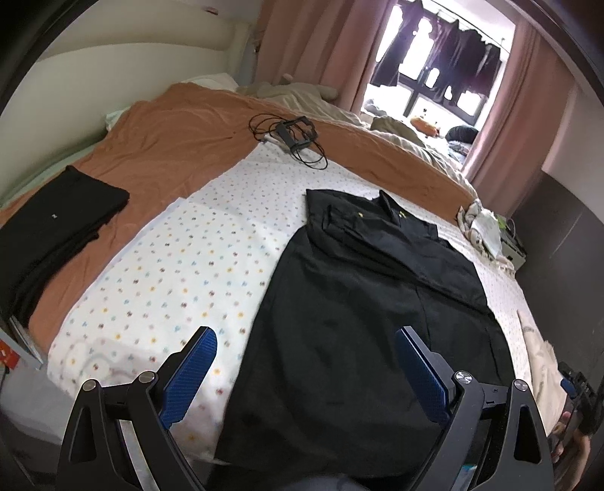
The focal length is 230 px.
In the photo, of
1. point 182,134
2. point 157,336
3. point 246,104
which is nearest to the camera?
point 157,336

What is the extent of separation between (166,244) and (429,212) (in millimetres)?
871

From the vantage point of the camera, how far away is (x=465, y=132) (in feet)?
4.76

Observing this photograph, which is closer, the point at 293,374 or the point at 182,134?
the point at 293,374

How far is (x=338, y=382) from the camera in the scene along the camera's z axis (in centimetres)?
24.1

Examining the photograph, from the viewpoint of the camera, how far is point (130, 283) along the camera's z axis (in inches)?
9.88

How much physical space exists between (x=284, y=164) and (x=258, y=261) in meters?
0.44

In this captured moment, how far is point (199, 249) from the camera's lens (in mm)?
339

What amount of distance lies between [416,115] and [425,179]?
5.442ft

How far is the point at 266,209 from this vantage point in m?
0.48

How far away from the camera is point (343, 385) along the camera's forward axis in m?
0.24

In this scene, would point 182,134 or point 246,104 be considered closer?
point 182,134

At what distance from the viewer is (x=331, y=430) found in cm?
19.0

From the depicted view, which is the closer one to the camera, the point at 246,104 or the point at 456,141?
the point at 246,104

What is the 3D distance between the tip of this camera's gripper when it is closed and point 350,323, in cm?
19.7

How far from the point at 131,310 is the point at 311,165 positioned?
2.211ft

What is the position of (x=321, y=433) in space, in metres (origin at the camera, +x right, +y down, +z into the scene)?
(0.019, 0.171, 0.188)

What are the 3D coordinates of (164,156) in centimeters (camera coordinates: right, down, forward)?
(-38.6, -29.5, 51.5)

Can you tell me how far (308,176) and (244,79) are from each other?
1.26 metres

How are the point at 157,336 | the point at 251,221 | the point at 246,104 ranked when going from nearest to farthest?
the point at 157,336 < the point at 251,221 < the point at 246,104

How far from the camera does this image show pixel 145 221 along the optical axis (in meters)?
0.34

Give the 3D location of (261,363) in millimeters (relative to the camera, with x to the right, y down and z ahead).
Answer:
(-46, 112, 239)

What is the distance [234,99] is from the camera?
70.8cm

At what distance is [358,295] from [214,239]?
0.808 feet

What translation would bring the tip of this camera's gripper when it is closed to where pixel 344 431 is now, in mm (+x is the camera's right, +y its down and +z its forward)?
(43, 138, 59)

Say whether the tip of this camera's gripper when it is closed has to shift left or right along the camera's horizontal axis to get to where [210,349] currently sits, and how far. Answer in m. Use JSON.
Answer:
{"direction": "left", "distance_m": 0.047}

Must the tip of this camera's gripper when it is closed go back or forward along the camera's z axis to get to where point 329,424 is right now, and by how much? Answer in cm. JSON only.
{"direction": "forward", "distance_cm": 6.6}
